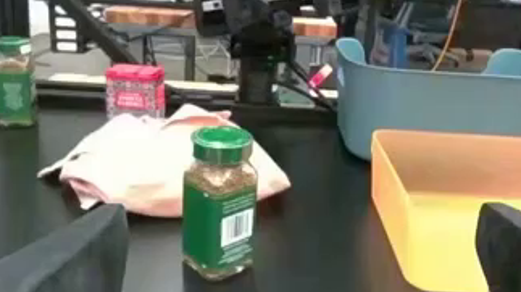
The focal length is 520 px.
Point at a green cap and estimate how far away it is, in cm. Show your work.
Location: (223, 144)
Opposite edges: (194, 145), (250, 145)
Size in pixels = 250 − 194 = 56 px
True size ≈ 3.9 cm
Distance = focal length × true size ÷ size in pixels = 520 × 3.9 ÷ 56 = 36.2 cm
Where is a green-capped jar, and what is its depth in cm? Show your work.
Location: (220, 199)
Opposite edges: (215, 280), (223, 127)
Size in pixels = √((223 − 215)² + (280 − 127)²) = 153 px
True size ≈ 11.4 cm
Distance = focal length × true size ÷ size in pixels = 520 × 11.4 ÷ 153 = 38.7 cm
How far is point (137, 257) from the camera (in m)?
0.41
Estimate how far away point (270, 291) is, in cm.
37.8
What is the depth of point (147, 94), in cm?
64.4
